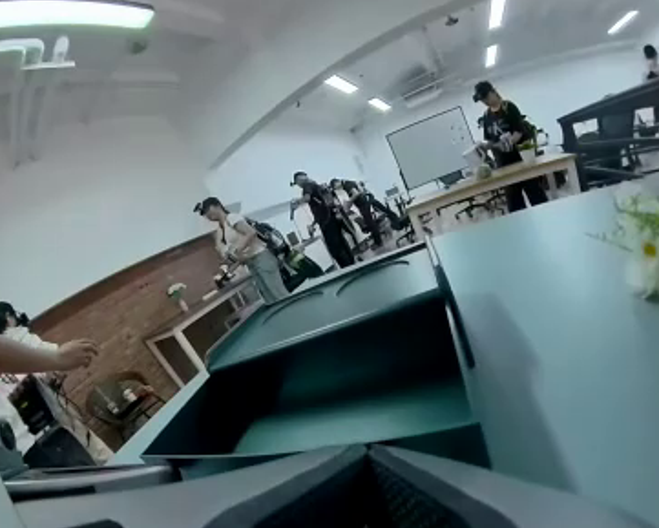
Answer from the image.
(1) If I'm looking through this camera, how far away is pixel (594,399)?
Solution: approximately 0.100 m
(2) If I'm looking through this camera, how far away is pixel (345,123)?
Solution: approximately 6.299 m
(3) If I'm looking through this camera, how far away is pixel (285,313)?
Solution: approximately 0.303 m
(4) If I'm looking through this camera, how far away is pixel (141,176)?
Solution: approximately 2.792 m
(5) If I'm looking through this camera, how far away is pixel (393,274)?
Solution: approximately 0.254 m
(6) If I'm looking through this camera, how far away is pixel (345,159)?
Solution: approximately 6.166 m
